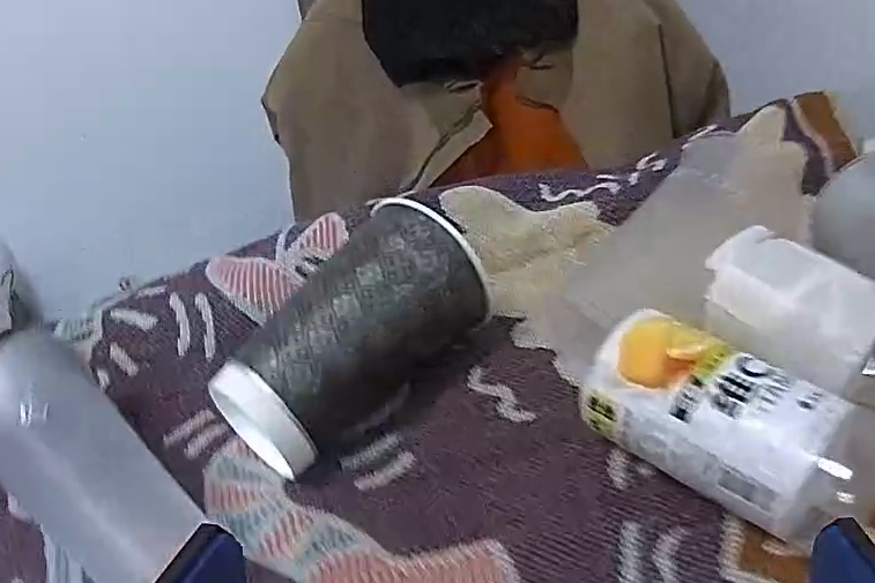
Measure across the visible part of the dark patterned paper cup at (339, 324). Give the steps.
Physical size ≈ 6.4 cm
Endpoints: (303, 288), (400, 385)
Size in the image = sqrt((400 - 303)^2 + (385 - 288)^2) = 137 px
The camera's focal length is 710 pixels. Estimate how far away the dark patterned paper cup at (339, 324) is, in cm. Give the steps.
Depth = focal length * physical size / size in the image = 710 * 6.4 / 137 = 33.2 cm
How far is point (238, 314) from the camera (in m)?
0.399
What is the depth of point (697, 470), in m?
0.271
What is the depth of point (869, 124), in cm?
117.9
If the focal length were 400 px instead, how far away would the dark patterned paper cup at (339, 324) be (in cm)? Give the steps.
Depth = focal length * physical size / size in the image = 400 * 6.4 / 137 = 18.7 cm
